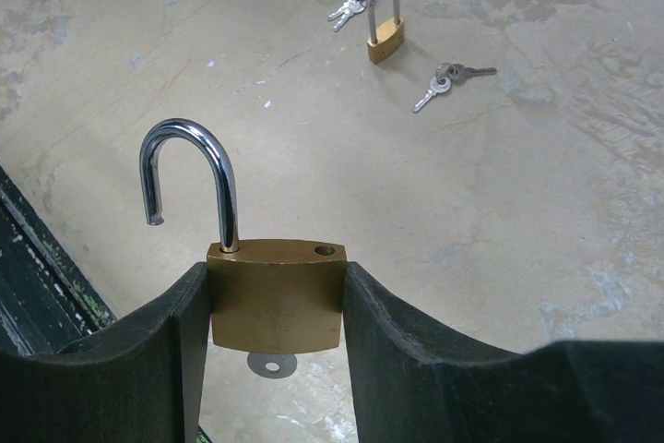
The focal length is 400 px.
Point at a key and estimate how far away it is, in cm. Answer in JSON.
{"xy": [460, 73], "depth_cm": 29.9}
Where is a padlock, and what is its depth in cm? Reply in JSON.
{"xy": [387, 34], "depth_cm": 29.4}
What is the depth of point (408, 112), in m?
0.308
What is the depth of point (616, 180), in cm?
26.3
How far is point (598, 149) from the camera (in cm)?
26.8
